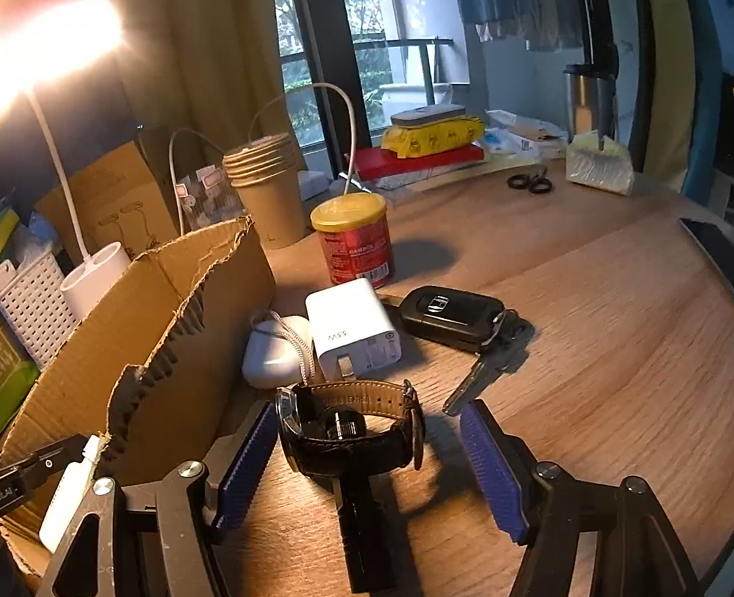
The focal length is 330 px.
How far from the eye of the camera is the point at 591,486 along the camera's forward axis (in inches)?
2.43

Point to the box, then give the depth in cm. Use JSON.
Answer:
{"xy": [160, 315], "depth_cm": 25.7}

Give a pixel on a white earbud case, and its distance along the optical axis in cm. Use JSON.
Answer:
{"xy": [275, 350], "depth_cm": 19.0}

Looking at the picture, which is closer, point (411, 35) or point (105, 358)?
point (105, 358)

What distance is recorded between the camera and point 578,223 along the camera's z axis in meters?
0.280

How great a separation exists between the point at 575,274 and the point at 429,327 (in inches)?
5.47

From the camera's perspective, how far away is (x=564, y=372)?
161 millimetres

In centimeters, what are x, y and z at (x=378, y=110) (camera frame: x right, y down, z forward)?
(8.4, -143.1, 219.8)

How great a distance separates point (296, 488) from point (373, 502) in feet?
0.152

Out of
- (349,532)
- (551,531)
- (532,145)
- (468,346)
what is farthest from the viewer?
(532,145)

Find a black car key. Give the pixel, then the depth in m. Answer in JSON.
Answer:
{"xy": [453, 312], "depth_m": 0.189}

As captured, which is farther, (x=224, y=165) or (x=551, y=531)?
(x=224, y=165)

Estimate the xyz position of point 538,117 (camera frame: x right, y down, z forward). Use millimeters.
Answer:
(1275, -1378, 1947)

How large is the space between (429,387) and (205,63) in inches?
18.81

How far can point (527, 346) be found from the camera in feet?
0.596

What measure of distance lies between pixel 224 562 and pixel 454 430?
135 mm

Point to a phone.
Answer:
(730, 269)

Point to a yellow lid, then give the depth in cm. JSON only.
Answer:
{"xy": [349, 211], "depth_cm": 23.2}

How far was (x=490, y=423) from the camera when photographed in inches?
3.65

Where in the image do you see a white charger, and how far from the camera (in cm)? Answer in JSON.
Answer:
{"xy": [351, 328], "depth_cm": 18.4}

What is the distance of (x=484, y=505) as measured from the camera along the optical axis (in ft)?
0.384

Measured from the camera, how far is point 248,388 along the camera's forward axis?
0.194 meters

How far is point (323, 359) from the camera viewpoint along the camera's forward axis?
177 millimetres
